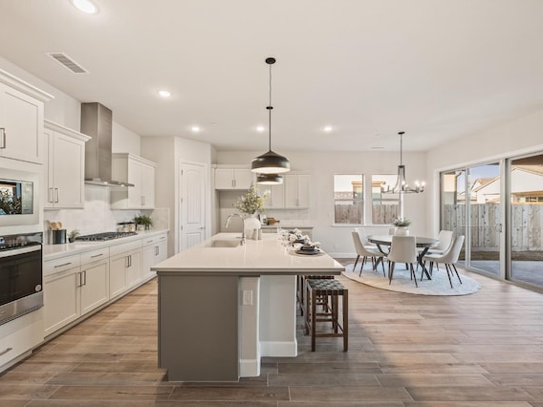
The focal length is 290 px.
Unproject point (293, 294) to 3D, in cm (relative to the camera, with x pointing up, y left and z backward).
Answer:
(-82, -19, -255)

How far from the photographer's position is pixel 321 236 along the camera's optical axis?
7529 millimetres

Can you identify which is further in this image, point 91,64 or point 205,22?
point 91,64

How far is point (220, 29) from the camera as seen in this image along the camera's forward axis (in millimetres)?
2394

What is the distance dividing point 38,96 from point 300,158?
5.72 metres

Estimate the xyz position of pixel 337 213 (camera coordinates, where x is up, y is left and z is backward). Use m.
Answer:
(-0.27, -1.76, -7.63)

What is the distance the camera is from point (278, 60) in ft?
9.49

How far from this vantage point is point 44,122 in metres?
2.91

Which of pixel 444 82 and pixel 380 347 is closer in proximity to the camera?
pixel 380 347

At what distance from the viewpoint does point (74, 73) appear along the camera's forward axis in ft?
10.3

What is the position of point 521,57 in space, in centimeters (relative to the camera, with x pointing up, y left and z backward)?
(144, -246, -287)

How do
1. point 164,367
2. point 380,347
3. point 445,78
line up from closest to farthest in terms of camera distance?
point 164,367
point 380,347
point 445,78

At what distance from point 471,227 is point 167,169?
21.3ft

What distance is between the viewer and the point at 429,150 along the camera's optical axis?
7.47m

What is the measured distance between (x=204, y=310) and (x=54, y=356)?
1588 millimetres

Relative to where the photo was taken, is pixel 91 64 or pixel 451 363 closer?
pixel 451 363

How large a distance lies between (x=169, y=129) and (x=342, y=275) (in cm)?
436

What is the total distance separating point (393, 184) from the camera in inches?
304

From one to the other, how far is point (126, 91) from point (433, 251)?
590 cm

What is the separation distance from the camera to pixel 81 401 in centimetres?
196

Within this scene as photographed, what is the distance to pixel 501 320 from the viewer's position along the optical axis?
345cm

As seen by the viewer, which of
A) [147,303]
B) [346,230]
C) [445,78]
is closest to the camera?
[445,78]

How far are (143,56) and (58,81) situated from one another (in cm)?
138
